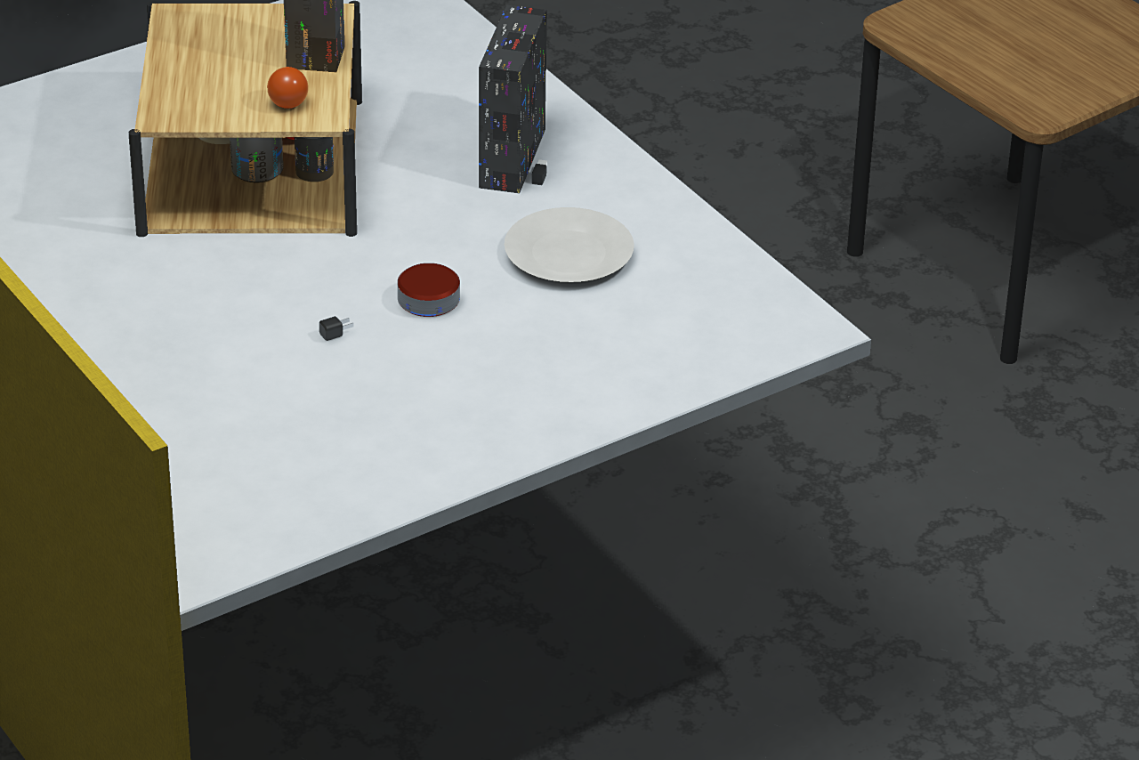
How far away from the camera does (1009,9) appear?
5.47 metres

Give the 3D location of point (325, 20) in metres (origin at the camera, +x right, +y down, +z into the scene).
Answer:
(-0.339, -0.498, 4.599)

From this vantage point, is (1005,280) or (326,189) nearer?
(326,189)

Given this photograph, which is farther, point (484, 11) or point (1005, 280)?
point (484, 11)

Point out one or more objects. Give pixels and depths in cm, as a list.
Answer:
- plate [569,244]: 461.3 cm
- plug [539,173]: 472.6 cm

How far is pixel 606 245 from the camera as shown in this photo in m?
4.61

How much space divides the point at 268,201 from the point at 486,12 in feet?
5.67

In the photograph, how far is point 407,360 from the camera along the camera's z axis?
173.24 inches

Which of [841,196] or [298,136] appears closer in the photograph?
[298,136]

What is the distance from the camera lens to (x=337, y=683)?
4.82 metres

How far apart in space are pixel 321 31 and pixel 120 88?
449mm

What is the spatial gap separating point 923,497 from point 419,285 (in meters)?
1.08

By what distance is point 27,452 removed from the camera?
4.21 m

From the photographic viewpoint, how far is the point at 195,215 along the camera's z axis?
464.5 cm

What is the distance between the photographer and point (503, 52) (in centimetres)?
463.0

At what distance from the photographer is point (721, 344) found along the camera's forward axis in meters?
4.44

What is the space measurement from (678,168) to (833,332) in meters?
1.48

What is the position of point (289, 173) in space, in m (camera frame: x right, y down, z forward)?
(-0.399, -0.294, 4.732)
